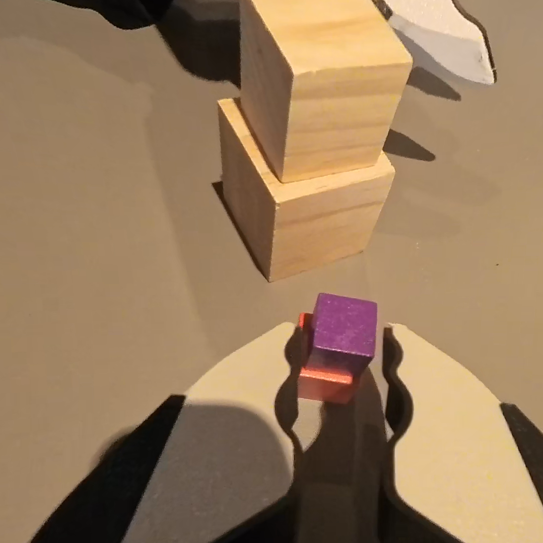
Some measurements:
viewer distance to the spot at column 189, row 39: 27.7 cm.
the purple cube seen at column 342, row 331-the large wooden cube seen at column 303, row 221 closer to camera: The purple cube.
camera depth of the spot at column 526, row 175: 24.3 cm.
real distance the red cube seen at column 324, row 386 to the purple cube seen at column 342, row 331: 2.6 cm.
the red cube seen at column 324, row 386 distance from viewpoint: 14.7 cm.
